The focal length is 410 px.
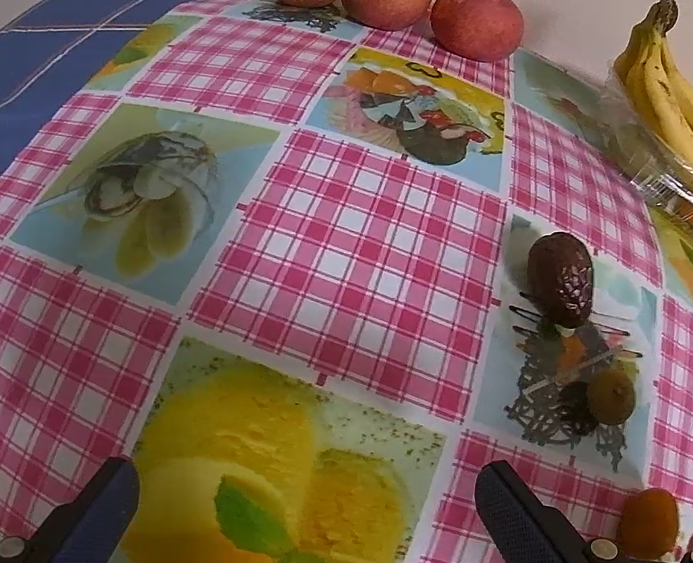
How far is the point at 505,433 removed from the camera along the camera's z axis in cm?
15.5

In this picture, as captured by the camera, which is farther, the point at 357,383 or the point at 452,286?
the point at 452,286

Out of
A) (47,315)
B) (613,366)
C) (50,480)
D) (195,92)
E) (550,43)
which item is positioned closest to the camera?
(50,480)

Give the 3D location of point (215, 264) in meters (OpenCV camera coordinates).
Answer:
(-0.057, -0.008, 0.171)

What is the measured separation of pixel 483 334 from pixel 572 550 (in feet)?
0.391

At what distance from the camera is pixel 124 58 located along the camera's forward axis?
243 millimetres

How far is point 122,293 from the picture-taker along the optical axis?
0.517 feet

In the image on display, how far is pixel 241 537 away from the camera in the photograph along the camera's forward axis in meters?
0.121

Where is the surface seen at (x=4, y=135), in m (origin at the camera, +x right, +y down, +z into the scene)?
(-0.235, -0.117, 0.199)

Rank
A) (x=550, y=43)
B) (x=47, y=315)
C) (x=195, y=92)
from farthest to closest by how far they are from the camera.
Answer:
(x=550, y=43) → (x=195, y=92) → (x=47, y=315)

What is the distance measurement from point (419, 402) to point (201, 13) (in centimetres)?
34.4

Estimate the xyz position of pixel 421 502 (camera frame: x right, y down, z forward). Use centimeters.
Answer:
(3.1, 8.3, 13.7)

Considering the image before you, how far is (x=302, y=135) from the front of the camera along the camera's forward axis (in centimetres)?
21.4

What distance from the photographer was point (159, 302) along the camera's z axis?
0.519 ft

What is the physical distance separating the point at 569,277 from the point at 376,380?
0.329ft

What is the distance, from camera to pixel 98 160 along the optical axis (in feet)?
0.632

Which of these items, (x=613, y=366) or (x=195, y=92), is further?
(x=195, y=92)

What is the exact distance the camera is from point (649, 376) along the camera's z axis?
7.11 inches

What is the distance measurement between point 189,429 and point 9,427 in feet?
0.283

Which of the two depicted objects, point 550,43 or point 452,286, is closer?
point 452,286

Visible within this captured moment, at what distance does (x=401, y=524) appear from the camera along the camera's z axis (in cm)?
13.2

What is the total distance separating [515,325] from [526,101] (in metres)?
0.206

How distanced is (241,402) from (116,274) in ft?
0.271
